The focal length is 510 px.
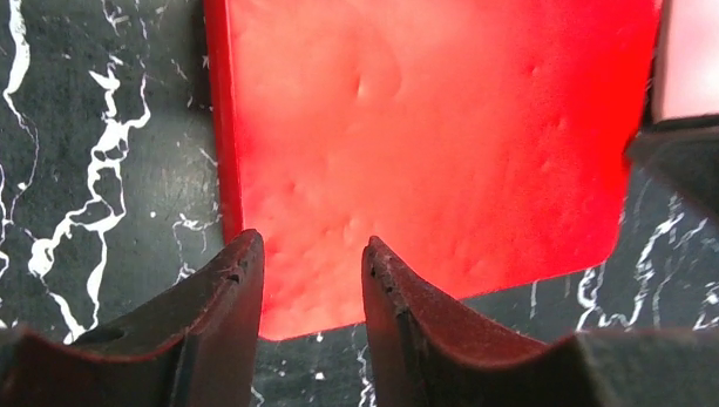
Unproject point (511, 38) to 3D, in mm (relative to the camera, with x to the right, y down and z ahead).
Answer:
(63, -69, 214)

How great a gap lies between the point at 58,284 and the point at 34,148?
0.072 meters

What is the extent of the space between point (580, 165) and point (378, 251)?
167 millimetres

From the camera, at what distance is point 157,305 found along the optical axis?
0.087 meters

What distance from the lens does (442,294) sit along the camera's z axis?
98mm

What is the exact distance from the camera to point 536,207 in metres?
0.251

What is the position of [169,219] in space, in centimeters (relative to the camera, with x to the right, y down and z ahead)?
(-9.9, 0.9, 25.8)

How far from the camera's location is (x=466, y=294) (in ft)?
0.826

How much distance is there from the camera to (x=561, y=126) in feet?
0.785

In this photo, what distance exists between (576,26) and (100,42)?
0.694ft

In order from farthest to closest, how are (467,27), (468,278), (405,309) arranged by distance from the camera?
1. (468,278)
2. (467,27)
3. (405,309)

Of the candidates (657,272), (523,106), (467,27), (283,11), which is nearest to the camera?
(283,11)

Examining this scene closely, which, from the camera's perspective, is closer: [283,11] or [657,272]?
[283,11]

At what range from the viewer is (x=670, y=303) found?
0.427 meters

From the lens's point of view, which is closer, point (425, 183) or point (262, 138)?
point (262, 138)

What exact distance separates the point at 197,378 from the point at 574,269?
24.9 centimetres

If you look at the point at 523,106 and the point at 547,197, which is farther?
the point at 547,197

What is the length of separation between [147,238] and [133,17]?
0.110 metres

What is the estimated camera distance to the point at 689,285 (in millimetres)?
427

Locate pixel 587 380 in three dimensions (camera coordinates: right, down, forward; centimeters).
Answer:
(1.4, 1.1, 3.3)

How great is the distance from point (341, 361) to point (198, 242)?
0.415ft

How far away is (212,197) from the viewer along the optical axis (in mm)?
262

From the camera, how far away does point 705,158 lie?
23.8 cm
